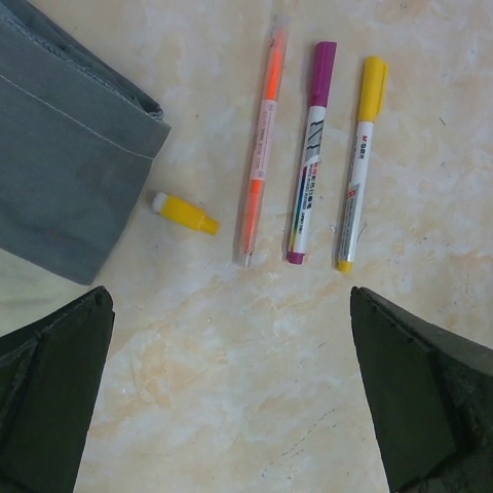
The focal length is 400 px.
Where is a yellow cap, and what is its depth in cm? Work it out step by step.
Position in the image: (374, 81)
Endpoints: (369, 120), (377, 56)
Size in pixels = √((377 - 369)² + (120 - 56)²) = 64 px
Real size ≈ 4.1 cm
Distance = focal length × real size / size in pixels = 400 × 4.1 / 64 = 25.6 cm
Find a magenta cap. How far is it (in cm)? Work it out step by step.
Position in the image: (326, 50)
Endpoints: (318, 105), (327, 42)
Size in pixels = √((327 - 318)² + (105 - 42)²) = 64 px
Real size ≈ 3.8 cm
Distance = focal length × real size / size in pixels = 400 × 3.8 / 64 = 23.8 cm
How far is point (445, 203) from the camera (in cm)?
29.5
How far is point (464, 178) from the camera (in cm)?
29.8
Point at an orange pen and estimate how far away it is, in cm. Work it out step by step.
Position in the image: (278, 41)
Endpoints: (243, 264), (281, 23)
Size in pixels = √((281 - 243)² + (264 - 23)²) = 244 px
Real size ≈ 15.1 cm
Distance = focal length × real size / size in pixels = 400 × 15.1 / 244 = 24.8 cm
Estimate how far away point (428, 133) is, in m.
0.28
